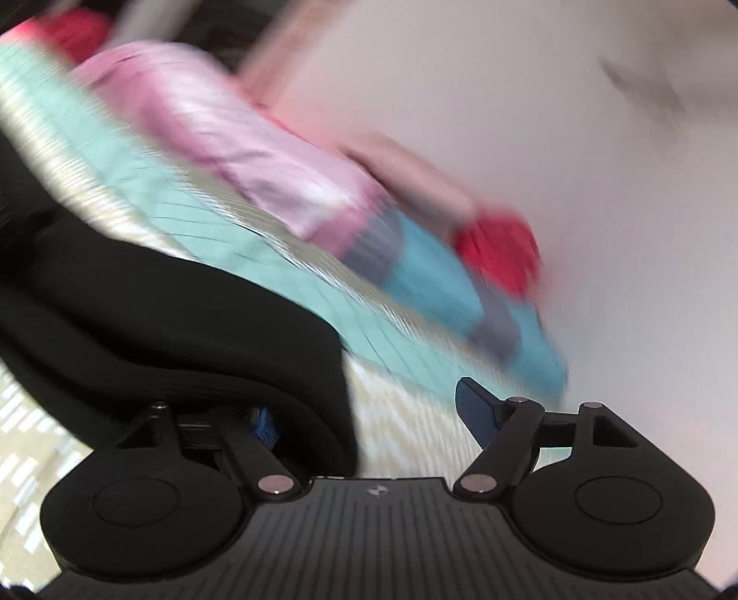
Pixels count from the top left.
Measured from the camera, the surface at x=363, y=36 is 1081 mm away.
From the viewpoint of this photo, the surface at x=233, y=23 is 1226 mm away.
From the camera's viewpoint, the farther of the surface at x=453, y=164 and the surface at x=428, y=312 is the surface at x=453, y=164.
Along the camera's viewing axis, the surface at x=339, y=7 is 1033 mm out.
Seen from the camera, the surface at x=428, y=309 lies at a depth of 802 mm.
